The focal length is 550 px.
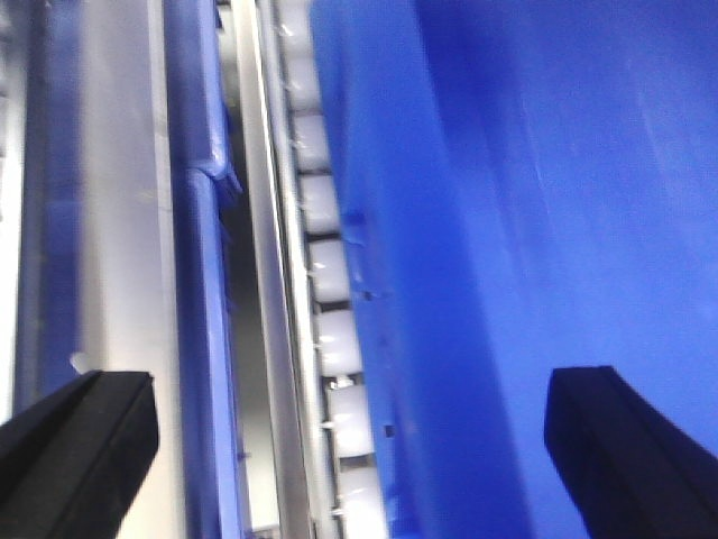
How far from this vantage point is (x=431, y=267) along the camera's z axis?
4.58 inches

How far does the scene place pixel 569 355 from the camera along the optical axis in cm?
25.6

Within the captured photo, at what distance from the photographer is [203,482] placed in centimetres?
22.2

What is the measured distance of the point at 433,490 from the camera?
101 mm

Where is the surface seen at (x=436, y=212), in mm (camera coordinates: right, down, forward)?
(20, -7, 121)

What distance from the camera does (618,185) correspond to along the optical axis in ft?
0.92

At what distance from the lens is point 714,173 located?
28.1 cm

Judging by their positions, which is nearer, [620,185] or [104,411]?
[104,411]

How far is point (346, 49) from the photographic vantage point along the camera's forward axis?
160mm

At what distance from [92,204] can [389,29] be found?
0.16m

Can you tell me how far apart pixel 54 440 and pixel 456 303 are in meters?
0.07

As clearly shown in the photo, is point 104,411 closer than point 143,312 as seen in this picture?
Yes

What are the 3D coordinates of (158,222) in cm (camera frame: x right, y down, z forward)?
(-8.0, -0.9, 23.9)

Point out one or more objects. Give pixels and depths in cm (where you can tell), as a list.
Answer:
- steel strip (264, 225)
- blue bin (539, 202): 27.5 cm

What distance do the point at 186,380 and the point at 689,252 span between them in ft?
0.80

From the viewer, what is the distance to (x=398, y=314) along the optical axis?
0.12 meters

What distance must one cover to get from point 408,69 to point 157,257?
14.6 cm
